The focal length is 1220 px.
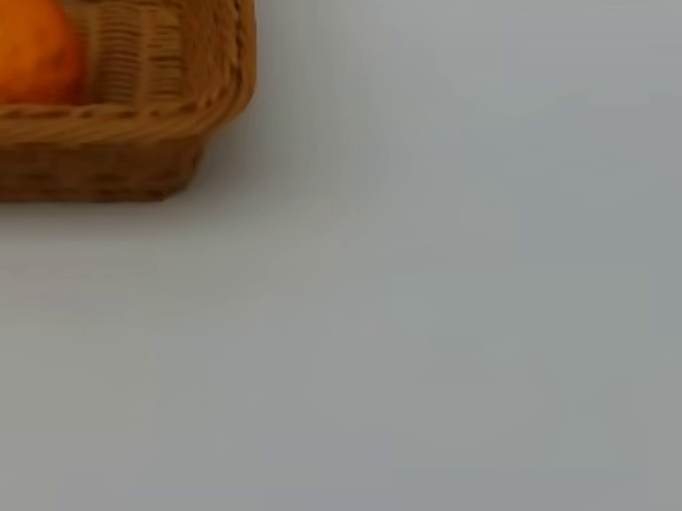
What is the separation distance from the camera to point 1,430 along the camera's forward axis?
1.503 feet

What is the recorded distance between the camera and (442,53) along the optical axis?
0.640 m

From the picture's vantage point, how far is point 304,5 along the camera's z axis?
662mm

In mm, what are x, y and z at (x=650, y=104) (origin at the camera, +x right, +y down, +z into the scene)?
(156, -76, 618)

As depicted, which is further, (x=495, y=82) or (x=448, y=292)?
(x=495, y=82)

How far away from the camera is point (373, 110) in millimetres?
603

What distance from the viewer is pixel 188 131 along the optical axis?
0.479m

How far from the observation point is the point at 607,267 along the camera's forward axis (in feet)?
1.754

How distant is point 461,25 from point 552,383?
0.245m

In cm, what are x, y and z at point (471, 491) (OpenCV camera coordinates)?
(4.8, 8.7, 44.8)

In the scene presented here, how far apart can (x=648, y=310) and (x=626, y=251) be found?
35 millimetres

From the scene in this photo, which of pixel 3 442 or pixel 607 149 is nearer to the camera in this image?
pixel 3 442

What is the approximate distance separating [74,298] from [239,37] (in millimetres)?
128

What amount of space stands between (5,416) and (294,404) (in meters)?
0.107

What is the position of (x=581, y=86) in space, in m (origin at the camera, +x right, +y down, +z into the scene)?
(0.122, -0.086, 0.626)

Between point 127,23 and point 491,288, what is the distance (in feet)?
0.771

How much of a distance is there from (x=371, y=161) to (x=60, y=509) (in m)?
0.225

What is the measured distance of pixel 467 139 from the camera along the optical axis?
0.592m

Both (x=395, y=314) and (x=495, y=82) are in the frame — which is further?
(x=495, y=82)

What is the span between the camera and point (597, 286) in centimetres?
52.6

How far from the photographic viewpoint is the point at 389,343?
498mm
